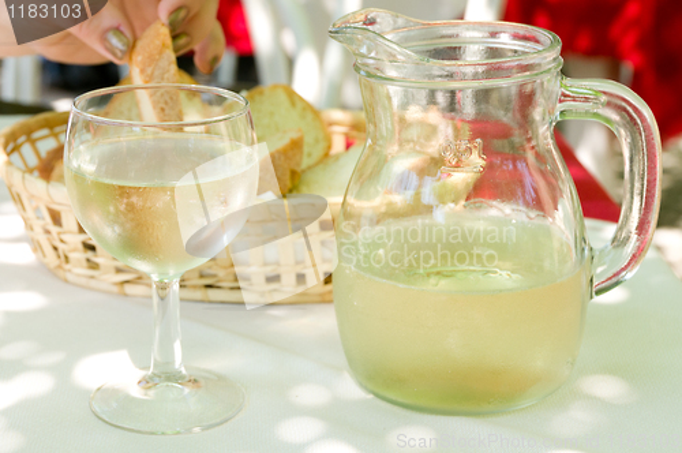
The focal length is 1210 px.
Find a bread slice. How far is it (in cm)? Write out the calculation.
Location: (156, 71)
Endpoints: (152, 25), (161, 120)
Apparent span = sqrt((161 - 152)**2 + (120 - 25)**2) = 95 px
Actual span ~ 5.3 cm
Depth = focal length * actual span / apparent span = 1210 * 5.3 / 95 = 67.5 cm
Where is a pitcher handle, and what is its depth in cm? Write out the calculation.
Location: (636, 171)
Endpoints: (609, 81), (633, 272)
Apparent span = sqrt((633 - 609)**2 + (272 - 81)**2) = 193 px
Actual span ~ 8.5 cm
Depth = focal length * actual span / apparent span = 1210 * 8.5 / 193 = 53.3 cm
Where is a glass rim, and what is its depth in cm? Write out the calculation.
Location: (160, 86)
Endpoints: (71, 105), (248, 104)
Apparent span = sqrt((248 - 71)**2 + (105 - 104)**2) = 177 px
Actual span ~ 7.6 cm
Depth = focal length * actual span / apparent span = 1210 * 7.6 / 177 = 52.0 cm
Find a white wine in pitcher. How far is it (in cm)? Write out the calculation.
Location: (460, 311)
Endpoints: (337, 311), (583, 314)
Apparent span = sqrt((583 - 337)**2 + (314 - 311)**2) = 246 px
Actual span ~ 10.6 cm
Depth = focal length * actual span / apparent span = 1210 * 10.6 / 246 = 52.1 cm
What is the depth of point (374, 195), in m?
0.536
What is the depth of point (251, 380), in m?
0.565
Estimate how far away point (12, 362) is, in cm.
57.2
